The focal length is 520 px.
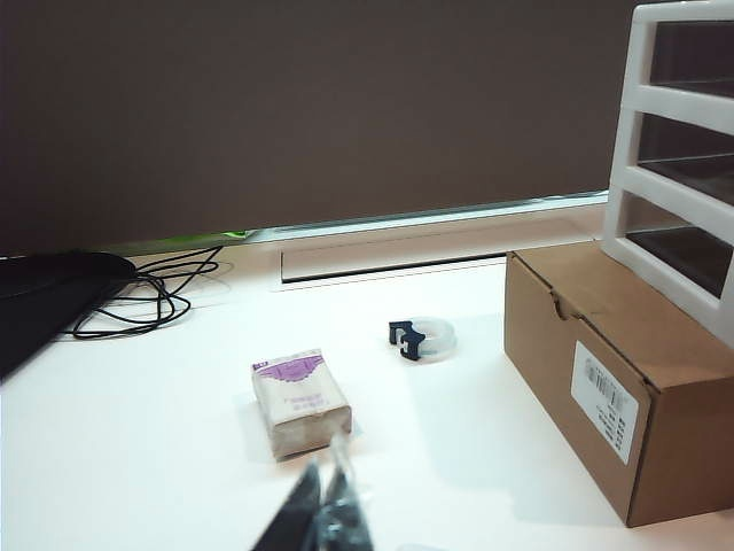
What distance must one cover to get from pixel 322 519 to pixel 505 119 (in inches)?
20.71

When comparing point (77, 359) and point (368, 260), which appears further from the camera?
point (368, 260)

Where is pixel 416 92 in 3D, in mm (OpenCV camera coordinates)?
(47, -218, 618)

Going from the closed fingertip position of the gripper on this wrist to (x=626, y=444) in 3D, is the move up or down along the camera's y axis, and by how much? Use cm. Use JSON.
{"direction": "down", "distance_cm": 4.7}

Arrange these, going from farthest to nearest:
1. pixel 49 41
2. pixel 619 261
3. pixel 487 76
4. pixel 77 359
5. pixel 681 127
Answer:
1. pixel 487 76
2. pixel 49 41
3. pixel 77 359
4. pixel 619 261
5. pixel 681 127

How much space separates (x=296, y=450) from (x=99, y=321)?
0.292 m

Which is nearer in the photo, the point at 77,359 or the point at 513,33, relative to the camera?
the point at 77,359

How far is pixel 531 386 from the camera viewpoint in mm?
378

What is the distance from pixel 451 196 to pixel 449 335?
0.970 feet

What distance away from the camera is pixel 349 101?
2.002 feet

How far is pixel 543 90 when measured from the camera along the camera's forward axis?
2.106ft

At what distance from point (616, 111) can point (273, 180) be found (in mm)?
445

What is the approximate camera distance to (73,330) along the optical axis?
50.0 centimetres

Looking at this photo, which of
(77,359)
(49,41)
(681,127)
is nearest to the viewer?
(681,127)

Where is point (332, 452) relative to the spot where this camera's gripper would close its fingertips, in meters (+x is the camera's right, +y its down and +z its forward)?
(-0.020, 0.076, 0.244)

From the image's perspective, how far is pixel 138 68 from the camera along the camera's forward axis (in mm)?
560

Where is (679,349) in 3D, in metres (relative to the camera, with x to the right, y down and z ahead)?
(0.153, 0.037, 0.265)

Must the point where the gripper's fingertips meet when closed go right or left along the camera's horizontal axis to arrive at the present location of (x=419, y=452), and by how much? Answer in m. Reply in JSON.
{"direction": "right", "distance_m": 0.036}

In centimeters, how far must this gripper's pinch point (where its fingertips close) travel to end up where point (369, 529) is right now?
21.6

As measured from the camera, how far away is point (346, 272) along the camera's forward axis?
1.917ft

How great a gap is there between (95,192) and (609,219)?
555 millimetres

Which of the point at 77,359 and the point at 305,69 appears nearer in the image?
the point at 77,359

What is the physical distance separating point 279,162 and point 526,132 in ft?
1.030

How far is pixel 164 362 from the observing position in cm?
44.5

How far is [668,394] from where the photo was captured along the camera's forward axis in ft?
0.792

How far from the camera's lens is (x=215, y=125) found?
600mm

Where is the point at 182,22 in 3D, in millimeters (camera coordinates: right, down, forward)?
(-203, -266, 547)
